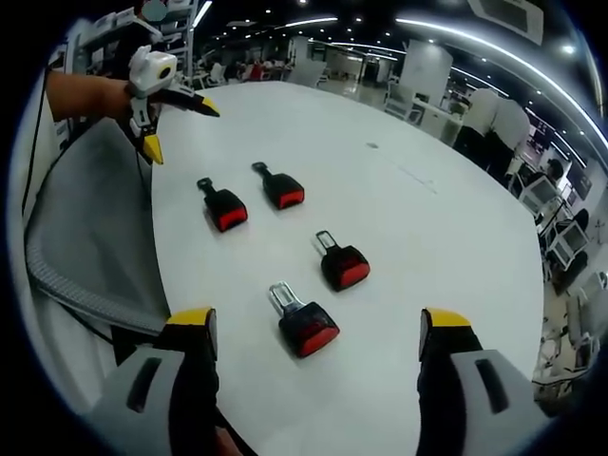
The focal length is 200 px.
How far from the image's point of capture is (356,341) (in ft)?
0.646

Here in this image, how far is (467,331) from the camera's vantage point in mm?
71

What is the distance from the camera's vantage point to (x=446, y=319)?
3.40 inches

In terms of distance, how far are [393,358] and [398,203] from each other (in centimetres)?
31.3

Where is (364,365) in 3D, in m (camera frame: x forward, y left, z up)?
(0.177, -0.058, -0.148)

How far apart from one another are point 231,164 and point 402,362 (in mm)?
489

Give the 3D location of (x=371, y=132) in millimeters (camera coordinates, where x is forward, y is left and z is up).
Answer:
(761, -261, 407)

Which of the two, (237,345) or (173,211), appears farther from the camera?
(173,211)

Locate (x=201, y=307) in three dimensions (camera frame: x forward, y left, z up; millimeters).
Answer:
(197, 126, -92)

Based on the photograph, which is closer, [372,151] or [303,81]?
[372,151]

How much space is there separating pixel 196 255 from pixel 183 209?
0.112 m

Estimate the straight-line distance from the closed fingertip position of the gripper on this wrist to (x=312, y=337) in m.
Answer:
0.068

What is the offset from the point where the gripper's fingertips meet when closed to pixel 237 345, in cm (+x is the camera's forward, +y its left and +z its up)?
(5.1, 8.0, -6.1)

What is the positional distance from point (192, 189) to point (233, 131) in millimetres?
343

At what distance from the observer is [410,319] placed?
0.220 m

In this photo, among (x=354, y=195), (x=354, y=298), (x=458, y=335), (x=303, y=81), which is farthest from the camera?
(x=303, y=81)

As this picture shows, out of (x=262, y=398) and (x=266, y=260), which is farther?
(x=266, y=260)

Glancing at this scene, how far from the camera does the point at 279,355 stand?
0.177 meters

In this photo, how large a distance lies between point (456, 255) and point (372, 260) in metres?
0.196

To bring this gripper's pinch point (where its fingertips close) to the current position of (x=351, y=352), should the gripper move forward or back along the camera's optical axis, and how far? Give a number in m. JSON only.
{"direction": "forward", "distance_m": 0.061}

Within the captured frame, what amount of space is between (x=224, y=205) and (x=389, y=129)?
91.0cm

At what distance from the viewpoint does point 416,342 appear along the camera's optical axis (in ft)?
0.647

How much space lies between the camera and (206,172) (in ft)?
1.292

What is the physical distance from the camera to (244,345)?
17.8 centimetres

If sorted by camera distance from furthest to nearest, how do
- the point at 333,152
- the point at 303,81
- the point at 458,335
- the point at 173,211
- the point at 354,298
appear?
the point at 303,81 > the point at 333,152 > the point at 173,211 > the point at 354,298 > the point at 458,335

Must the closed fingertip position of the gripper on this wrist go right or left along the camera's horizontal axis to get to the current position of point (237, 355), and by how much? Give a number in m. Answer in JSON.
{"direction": "left", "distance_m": 0.079}

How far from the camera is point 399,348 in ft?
0.628
